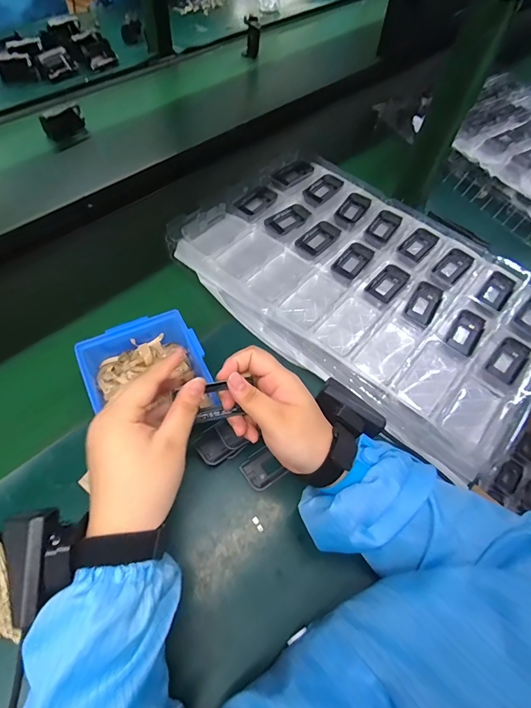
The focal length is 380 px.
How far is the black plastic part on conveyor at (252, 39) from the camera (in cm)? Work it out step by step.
Endpoints: (252, 15), (250, 59)
Physical size ≈ 10.9 cm
Apparent size = √((252 - 250)² + (59 - 15)²) = 44 px
Distance from the camera = focal length × physical size / apparent size = 380 × 10.9 / 44 = 94.1 cm
